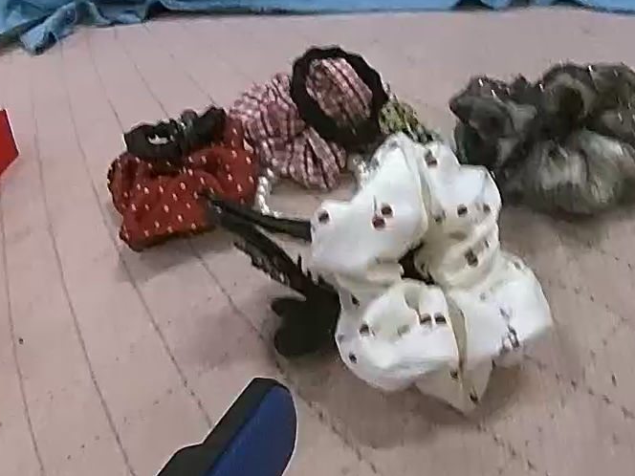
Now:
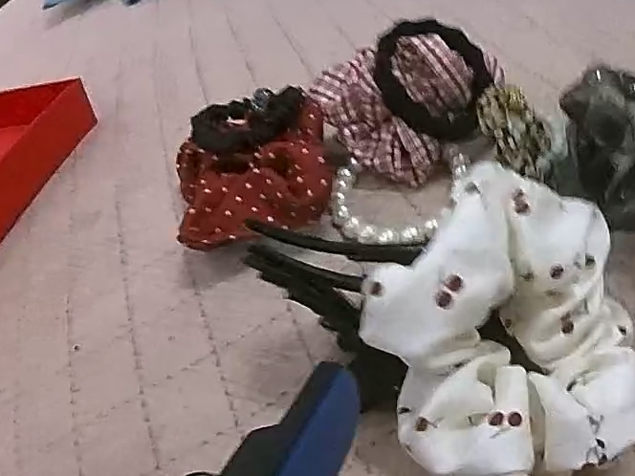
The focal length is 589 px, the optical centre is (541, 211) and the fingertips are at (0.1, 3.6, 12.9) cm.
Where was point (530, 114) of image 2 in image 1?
[421, 127]
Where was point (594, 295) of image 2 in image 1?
[491, 236]
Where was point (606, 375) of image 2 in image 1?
[510, 284]
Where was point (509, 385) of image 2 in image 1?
[430, 300]
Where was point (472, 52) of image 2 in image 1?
[371, 74]
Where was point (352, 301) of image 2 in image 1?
[290, 255]
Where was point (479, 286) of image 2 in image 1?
[405, 214]
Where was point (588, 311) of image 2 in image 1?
[488, 247]
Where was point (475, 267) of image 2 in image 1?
[401, 199]
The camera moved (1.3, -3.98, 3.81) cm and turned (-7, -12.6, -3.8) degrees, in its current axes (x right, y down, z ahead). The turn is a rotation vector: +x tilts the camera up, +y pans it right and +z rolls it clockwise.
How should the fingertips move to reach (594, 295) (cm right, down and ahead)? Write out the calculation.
Same point in image 1: (491, 236)
Lens distortion: small
With the camera's turn undone = (491, 236) rotated by (7, 12.6, 3.8) degrees = (622, 165)
Parallax in y = 165 - 295 = -130 px
Pixels from centre = 165 - 211 = -46 px
Depth = (focal length · move down - pixels from centre · move ahead) / parallax = (589 · (-3.98) - (-46) · 3.81) / (-130) = (-2344.22 - (-175.26)) / (-130) = -2168.96 / (-130) = 16.7 cm
Right of the camera = (x - centre x) · depth / focal length = (594 - 541) · 16.7 / 589 = 1.5 cm
Down from the camera = (y - centre y) · depth / focal length = (295 - 211) · 16.7 / 589 = 2.4 cm
Offset = (right, down, depth) - fingertips = (1.5, 2.4, 16.7) - (0.1, 3.6, 12.9) = (1.4, -1.2, 3.8) cm
Would the fingertips close on that exact spot? no
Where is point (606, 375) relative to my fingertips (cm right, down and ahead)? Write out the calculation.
Same point in image 1: (510, 284)
Lens distortion: small
With the camera's turn undone = (510, 284) rotated by (7, 12.6, 3.8) degrees = (638, 214)
Parallax in y = 214 - 375 = -161 px
Pixels from centre = 214 - 211 = 3 px
Depth = (focal length · move down - pixels from centre · move ahead) / parallax = (589 · (-3.98) - 3 · 3.81) / (-161) = (-2344.22 - 11.43) / (-161) = -2355.65 / (-161) = 14.6 cm
Right of the camera ≈ 1.7 cm
Down from the camera ≈ 4.2 cm
Offset = (right, down, depth) - fingertips = (1.7, 4.2, 14.6) - (0.1, 3.6, 12.9) = (1.6, 0.6, 1.7) cm
Would the fingertips close on that exact spot? maybe
